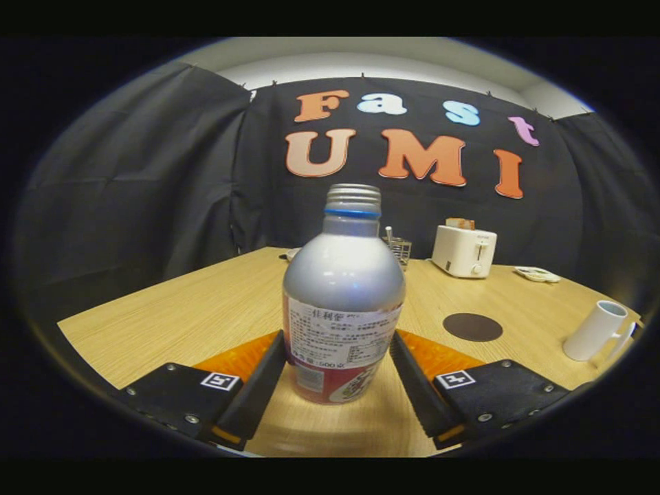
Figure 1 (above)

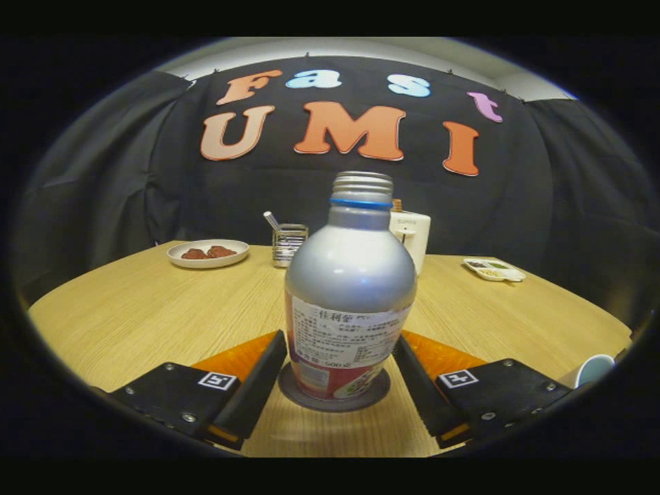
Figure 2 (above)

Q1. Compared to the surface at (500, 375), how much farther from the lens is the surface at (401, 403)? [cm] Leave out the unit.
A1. 8.8

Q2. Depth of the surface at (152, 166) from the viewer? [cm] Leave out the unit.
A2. 75.5

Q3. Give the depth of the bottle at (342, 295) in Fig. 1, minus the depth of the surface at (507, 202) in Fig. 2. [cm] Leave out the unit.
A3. -54.0

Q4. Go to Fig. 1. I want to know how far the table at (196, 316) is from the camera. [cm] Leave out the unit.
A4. 31.6

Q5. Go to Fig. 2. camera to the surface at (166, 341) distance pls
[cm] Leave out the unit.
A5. 20.6

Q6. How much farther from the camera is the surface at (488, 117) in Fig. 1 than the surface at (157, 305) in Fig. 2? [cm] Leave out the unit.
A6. 42.0

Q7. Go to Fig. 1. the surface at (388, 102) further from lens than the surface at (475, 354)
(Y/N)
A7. Y

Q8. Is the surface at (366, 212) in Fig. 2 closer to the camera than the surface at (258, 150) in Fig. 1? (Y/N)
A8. Y

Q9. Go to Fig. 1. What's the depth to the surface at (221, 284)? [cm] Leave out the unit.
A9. 45.7

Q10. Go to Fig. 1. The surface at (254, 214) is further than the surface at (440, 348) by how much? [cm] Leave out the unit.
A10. 101.2

